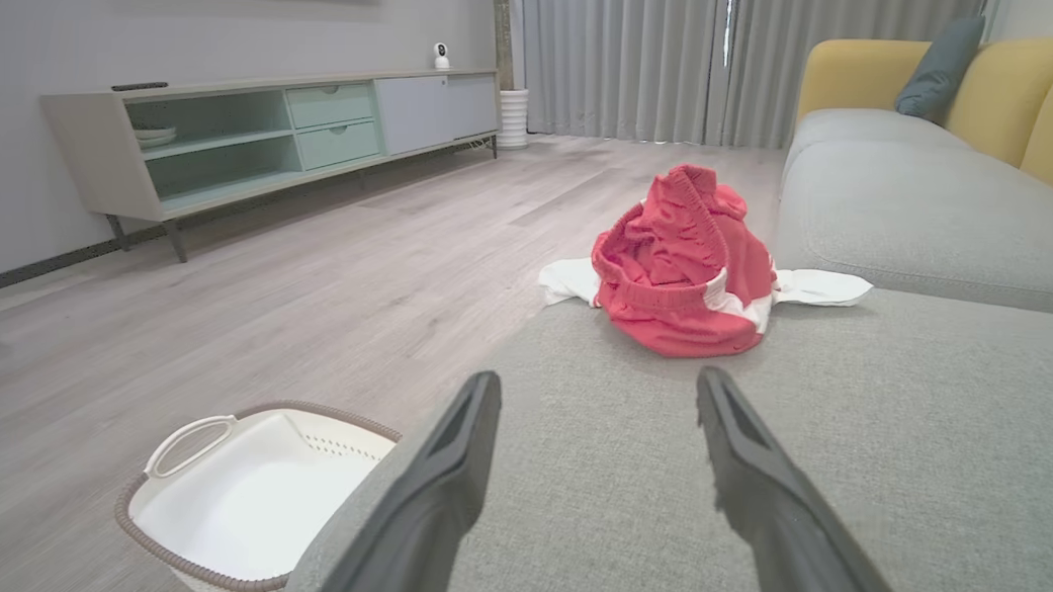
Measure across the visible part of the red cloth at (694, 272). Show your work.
Real span ≈ 12.7 cm
Opposite edges: (632, 336), (743, 223)
Apparent span = √((743 - 632)² + (336 - 223)²) = 158 px
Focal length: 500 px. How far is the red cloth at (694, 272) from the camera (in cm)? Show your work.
Distance from the camera = focal length · real span / apparent span = 500 · 12.7 / 158 = 40.2 cm
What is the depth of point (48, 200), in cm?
145.0
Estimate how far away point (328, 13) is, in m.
2.179
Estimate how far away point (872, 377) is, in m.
0.339
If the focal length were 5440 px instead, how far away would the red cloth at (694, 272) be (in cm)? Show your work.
Distance from the camera = focal length · real span / apparent span = 5440 · 12.7 / 158 = 437.3 cm
